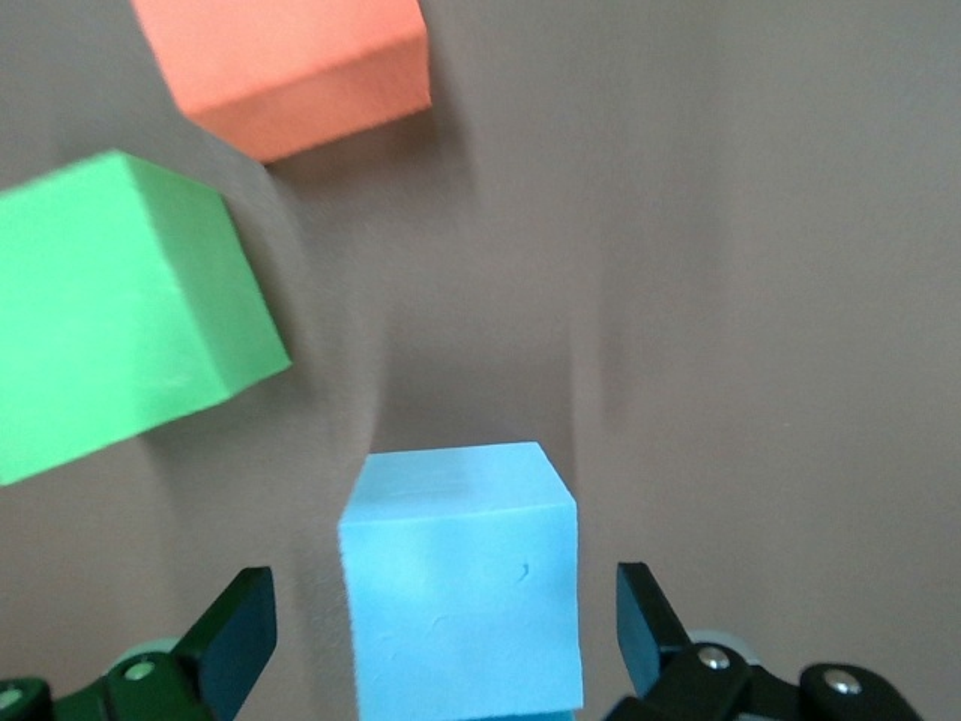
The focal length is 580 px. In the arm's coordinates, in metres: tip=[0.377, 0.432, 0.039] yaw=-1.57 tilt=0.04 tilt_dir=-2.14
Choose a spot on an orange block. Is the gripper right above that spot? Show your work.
Orange block: pixel (278, 75)
Spot straight below the gripper: (445, 574)
Gap right in the picture ≈ -0.036 m
Gap up in the picture ≈ 0.130 m
Picture right, in the arm's axes = (cos(yaw), sin(yaw)) = (cos(-1.57), sin(-1.57)) = (0.001, -1.000)
Picture up, in the arm's axes = (-sin(yaw), cos(yaw)) = (1.000, 0.001)
Move = gap right · picture right + gap up · picture up = -0.036 · (0.001, -1.000) + 0.130 · (1.000, 0.001) = (0.130, 0.036) m
Goal = tip + move = (0.377, 0.432) + (0.130, 0.036) = (0.507, 0.468) m
Length of the move = √(0.130² + 0.036²) = 0.135 m
Lined up (within 0.02 m)? 0.135 ≥ 0.02, so no
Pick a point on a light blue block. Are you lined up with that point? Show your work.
Light blue block: pixel (458, 536)
Spot straight below the gripper: (445, 574)
Gap right in the picture ≈ 0.004 m
Gap up in the picture ≈ 0.017 m
Picture right, in the arm's axes = (cos(yaw), sin(yaw)) = (cos(-1.57), sin(-1.57)) = (0.001, -1.000)
Picture up, in the arm's axes = (-sin(yaw), cos(yaw)) = (1.000, 0.001)
Move = gap right · picture right + gap up · picture up = 0.004 · (0.001, -1.000) + 0.017 · (1.000, 0.001) = (0.017, -0.004) m
Goal = tip + move = (0.377, 0.432) + (0.017, -0.004) = (0.394, 0.428) m
Length of the move = √(0.017² + (-0.004)²) = 0.017 m
Lined up (within 0.02 m)? 0.017 < 0.02, so yes
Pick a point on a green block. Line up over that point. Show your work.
Green block: pixel (135, 319)
Spot straight below the gripper: (445, 574)
Gap right in the picture ≈ -0.071 m
Gap up in the picture ≈ 0.074 m
Picture right, in the arm's axes = (cos(yaw), sin(yaw)) = (cos(-1.57), sin(-1.57)) = (0.001, -1.000)
Picture up, in the arm's axes = (-sin(yaw), cos(yaw)) = (1.000, 0.001)
Move = gap right · picture right + gap up · picture up = -0.071 · (0.001, -1.000) + 0.074 · (1.000, 0.001) = (0.074, 0.071) m
Goal = tip + move = (0.377, 0.432) + (0.074, 0.071) = (0.451, 0.503) m
Length of the move = √(0.074² + 0.071²) = 0.103 m
Lined up to begin with (within 0.02 m)? 0.103 ≥ 0.02, so no
